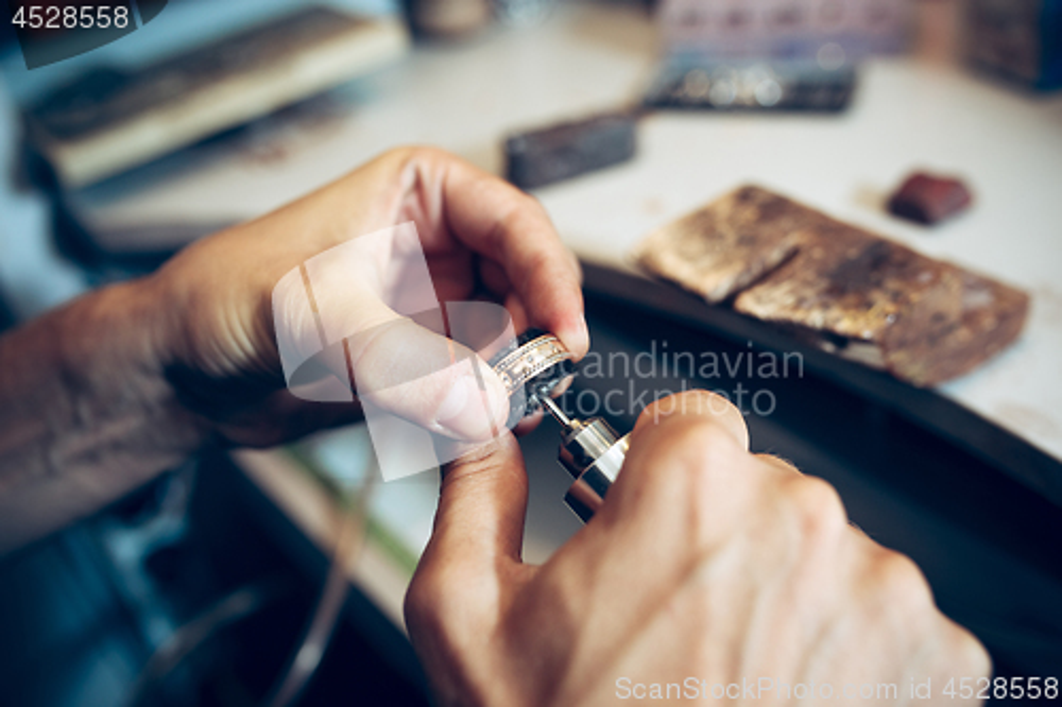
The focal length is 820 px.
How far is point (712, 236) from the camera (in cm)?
34.2
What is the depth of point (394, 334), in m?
0.244
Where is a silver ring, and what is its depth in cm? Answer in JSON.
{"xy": [529, 361], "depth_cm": 23.9}
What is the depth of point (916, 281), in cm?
29.1
